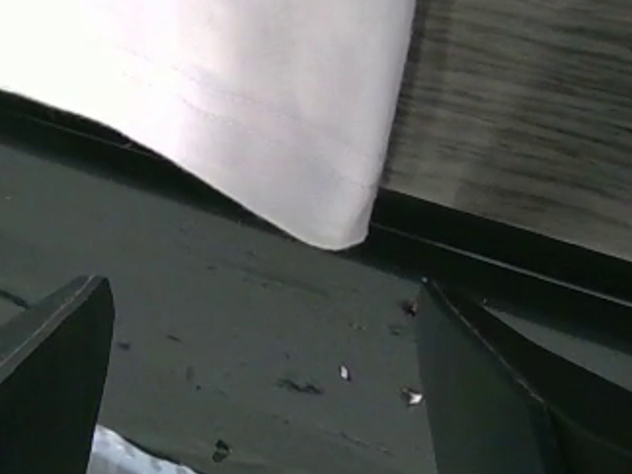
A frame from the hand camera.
Assess if pixel x=213, y=361 is at a larger distance from the camera than pixel x=430, y=16.
Yes
how far between pixel x=213, y=361 and pixel x=287, y=160
(Unit: m) A rough figure will do.
0.08 m or so.
Is the gap between the camera and pixel x=16, y=176 smaller than 0.4 m?
Yes
